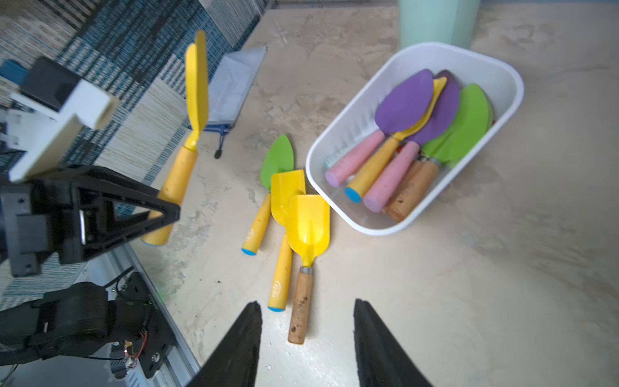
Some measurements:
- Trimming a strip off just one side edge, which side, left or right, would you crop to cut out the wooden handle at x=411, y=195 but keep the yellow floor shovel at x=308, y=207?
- right
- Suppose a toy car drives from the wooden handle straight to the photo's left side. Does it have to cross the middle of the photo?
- yes
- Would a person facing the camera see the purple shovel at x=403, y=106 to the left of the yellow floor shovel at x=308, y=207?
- yes
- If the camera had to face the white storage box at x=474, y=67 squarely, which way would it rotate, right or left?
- right
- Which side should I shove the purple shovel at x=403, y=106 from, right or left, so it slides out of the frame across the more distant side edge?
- right
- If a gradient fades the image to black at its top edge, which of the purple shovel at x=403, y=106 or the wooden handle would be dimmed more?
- the purple shovel
